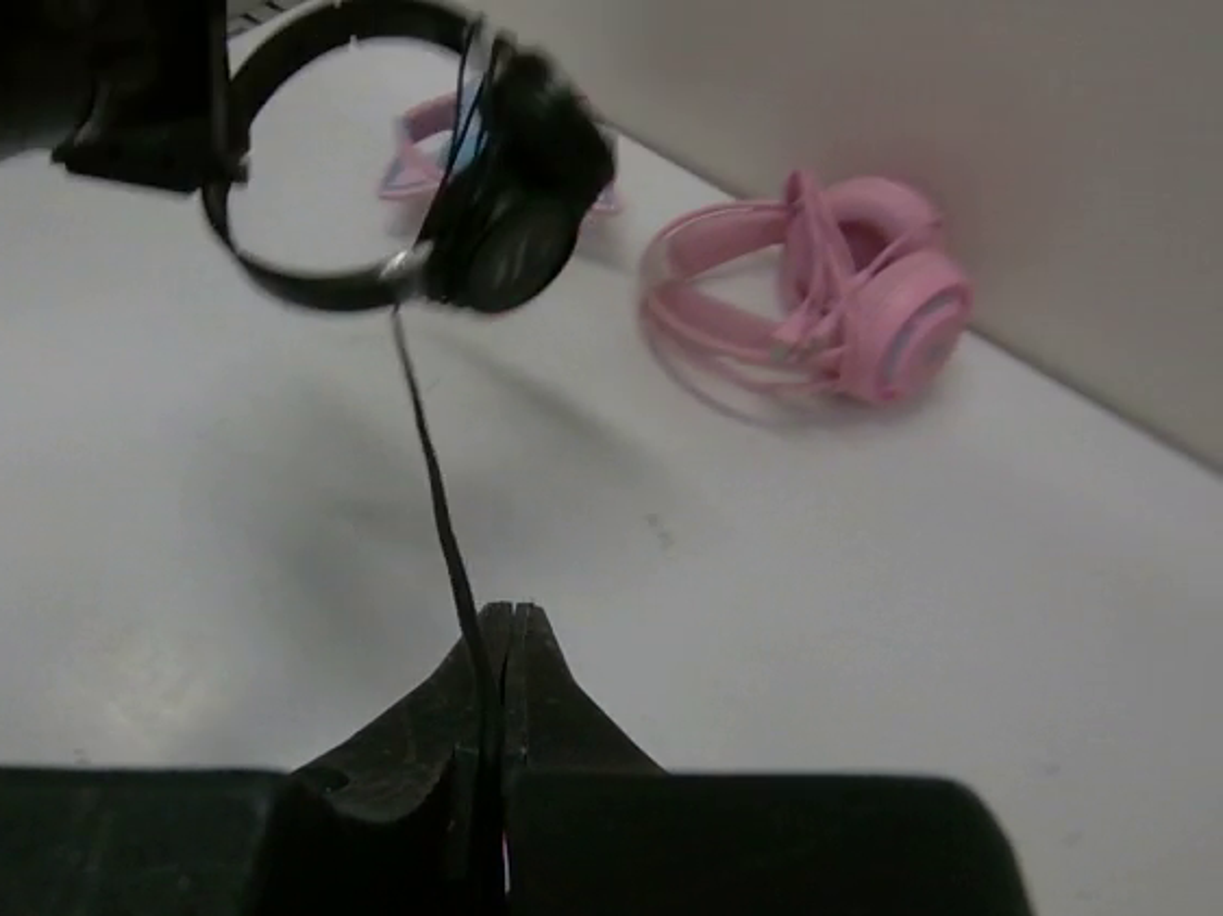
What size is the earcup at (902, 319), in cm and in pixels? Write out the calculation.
Physical size ~ 10.4 cm
Edges: (860, 399), (939, 251)
Size in the image = sqrt((939 - 860)**2 + (399 - 251)**2) = 168 px
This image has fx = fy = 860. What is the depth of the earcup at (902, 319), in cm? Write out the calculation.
Distance from the camera = focal length * physical size / size in the image = 860 * 10.4 / 168 = 53.2 cm
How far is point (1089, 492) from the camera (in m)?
0.590
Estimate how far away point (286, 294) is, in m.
0.372
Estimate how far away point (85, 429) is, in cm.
51.2
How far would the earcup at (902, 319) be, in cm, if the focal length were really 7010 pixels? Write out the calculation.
Distance from the camera = focal length * physical size / size in the image = 7010 * 10.4 / 168 = 434.0 cm
